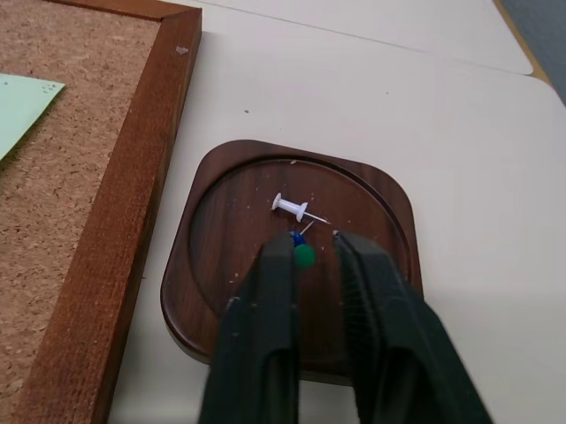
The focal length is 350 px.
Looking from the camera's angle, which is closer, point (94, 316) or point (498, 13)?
point (94, 316)

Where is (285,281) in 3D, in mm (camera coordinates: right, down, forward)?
(1, 14, 71)

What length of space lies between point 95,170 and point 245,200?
55 mm

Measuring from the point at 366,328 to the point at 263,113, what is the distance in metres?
0.134

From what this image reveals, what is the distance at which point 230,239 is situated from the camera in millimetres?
123

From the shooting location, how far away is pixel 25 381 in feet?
0.283

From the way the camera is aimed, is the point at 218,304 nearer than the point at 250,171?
Yes

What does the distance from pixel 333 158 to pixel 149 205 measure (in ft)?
0.258

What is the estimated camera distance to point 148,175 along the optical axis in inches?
4.89

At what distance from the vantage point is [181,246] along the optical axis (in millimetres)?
115

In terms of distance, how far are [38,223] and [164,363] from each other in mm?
59

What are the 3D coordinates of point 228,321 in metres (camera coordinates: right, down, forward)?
(-0.010, 0.022, 0.068)

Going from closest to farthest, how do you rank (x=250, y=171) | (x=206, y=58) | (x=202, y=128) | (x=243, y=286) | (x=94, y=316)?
(x=243, y=286)
(x=94, y=316)
(x=250, y=171)
(x=202, y=128)
(x=206, y=58)

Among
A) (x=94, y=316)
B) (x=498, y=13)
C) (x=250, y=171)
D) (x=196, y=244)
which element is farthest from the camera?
(x=498, y=13)

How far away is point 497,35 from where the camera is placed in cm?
29.2

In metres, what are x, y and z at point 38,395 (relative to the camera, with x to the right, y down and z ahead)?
(-0.059, 0.045, 0.084)

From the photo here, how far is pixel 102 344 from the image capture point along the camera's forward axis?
0.092 meters

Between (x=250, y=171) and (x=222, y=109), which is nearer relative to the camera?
(x=250, y=171)

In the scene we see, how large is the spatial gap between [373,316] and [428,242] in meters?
0.099

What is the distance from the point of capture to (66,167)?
0.401ft

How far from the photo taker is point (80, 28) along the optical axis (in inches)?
6.48

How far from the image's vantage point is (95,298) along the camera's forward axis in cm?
9.8

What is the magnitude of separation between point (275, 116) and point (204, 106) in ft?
0.116
